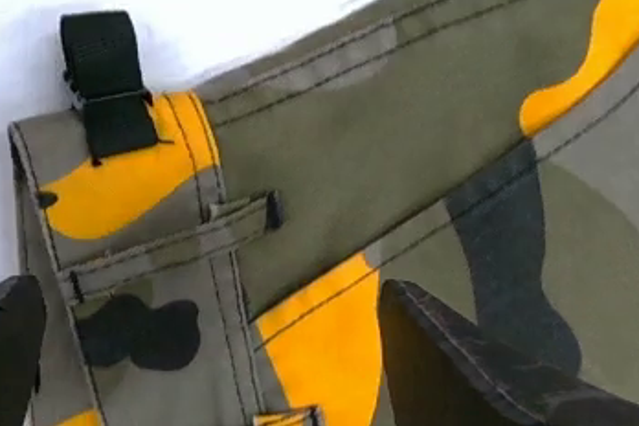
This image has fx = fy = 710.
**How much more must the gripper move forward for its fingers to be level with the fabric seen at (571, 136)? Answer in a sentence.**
In the pointing direction, the distance still to close between the jaws and the fabric seen at (571, 136) is 6.6 centimeters.

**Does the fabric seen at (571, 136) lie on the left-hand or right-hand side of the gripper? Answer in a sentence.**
In the photo, the fabric seen at (571, 136) is found to the right of the gripper.

